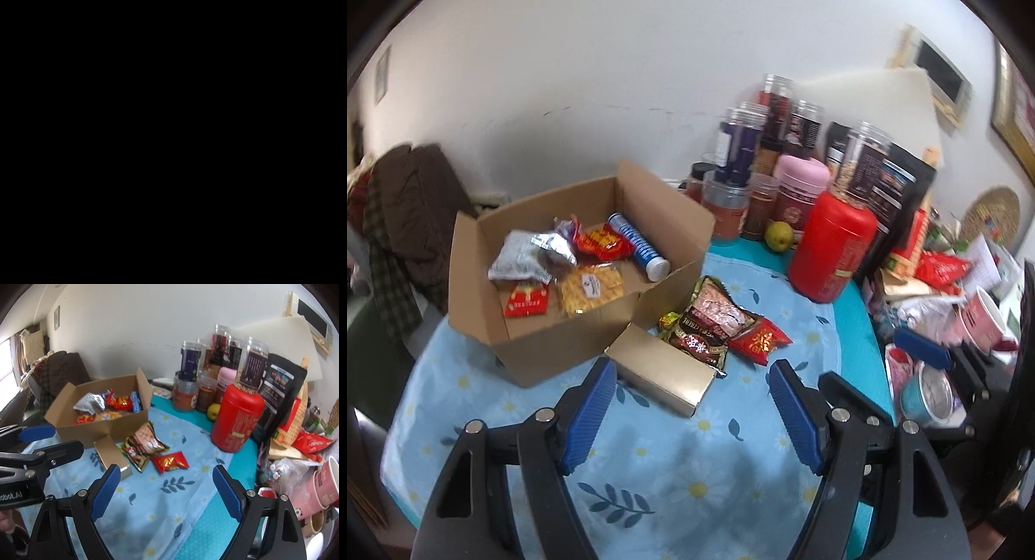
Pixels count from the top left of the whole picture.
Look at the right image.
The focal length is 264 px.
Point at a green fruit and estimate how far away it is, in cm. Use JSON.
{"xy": [779, 235], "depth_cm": 42.8}
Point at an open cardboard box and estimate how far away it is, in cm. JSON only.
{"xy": [571, 340], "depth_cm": 22.0}
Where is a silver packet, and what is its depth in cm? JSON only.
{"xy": [528, 254], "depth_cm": 28.4}
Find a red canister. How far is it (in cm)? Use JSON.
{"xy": [833, 250], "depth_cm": 31.4}
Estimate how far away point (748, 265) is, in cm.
40.5
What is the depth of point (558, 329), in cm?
20.0
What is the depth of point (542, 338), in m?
0.193
